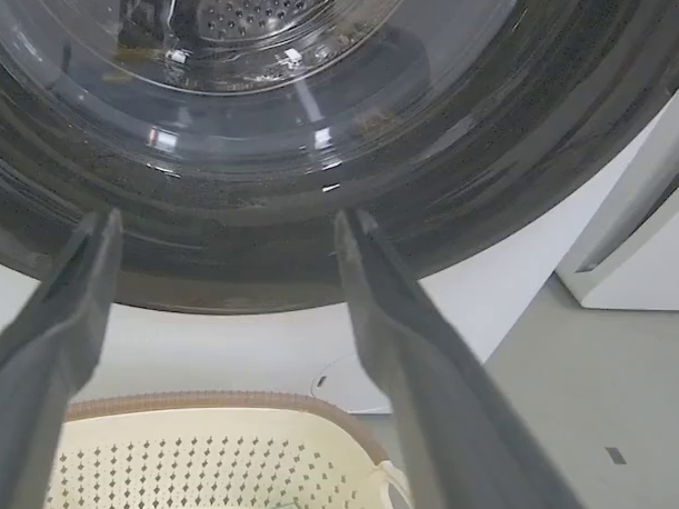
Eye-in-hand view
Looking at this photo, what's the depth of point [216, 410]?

42.1 cm

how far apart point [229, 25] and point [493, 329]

36.3 cm

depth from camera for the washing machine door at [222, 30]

31.7 cm

